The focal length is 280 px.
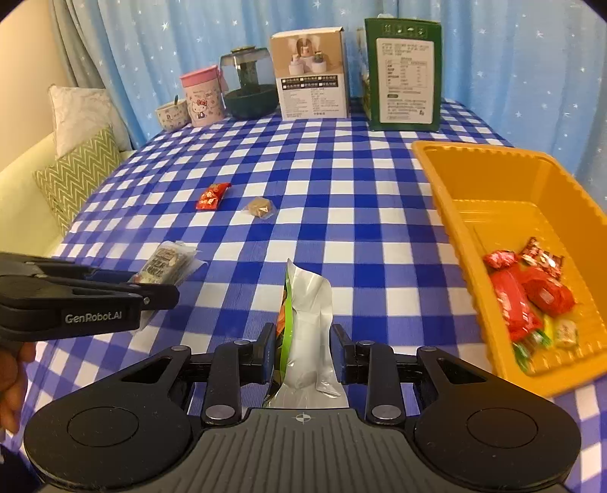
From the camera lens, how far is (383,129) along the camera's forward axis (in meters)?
0.438

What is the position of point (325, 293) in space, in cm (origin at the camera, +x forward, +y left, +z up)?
(15.2, -1.2, -1.7)

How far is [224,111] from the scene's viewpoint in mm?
608

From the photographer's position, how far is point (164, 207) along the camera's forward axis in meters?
0.366

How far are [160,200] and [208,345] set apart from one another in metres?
0.267

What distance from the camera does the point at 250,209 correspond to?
1.053 ft

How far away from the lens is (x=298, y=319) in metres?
0.142

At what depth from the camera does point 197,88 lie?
1.741 ft

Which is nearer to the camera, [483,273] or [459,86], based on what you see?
[483,273]

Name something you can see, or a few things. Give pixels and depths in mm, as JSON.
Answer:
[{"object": "red candy", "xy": [213, 196], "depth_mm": 340}, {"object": "yellow bin", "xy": [455, 212], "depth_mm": 192}]

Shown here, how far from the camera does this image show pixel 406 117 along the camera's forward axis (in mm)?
416

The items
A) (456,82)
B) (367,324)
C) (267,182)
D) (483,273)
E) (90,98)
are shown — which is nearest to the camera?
(483,273)

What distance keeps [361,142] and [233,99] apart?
0.321m

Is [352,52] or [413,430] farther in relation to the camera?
[352,52]

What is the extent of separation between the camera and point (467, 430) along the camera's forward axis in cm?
4.6

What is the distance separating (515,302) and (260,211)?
269mm

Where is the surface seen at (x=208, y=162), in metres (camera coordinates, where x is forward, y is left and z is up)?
(0.436, 0.158, 0.167)

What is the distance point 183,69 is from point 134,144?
21.92 inches
